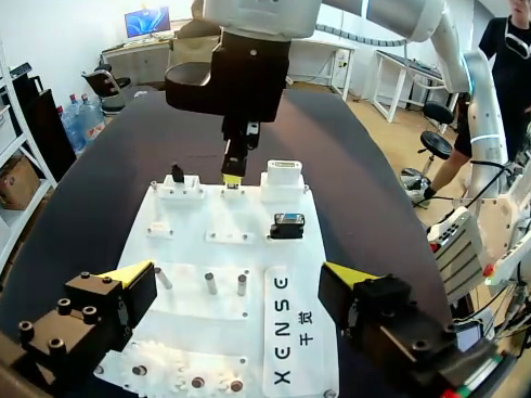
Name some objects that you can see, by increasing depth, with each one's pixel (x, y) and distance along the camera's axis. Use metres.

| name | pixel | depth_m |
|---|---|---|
| metal peg | [242, 279] | 0.212 |
| black office chair | [102, 80] | 0.935 |
| computer monitor | [143, 22] | 2.308 |

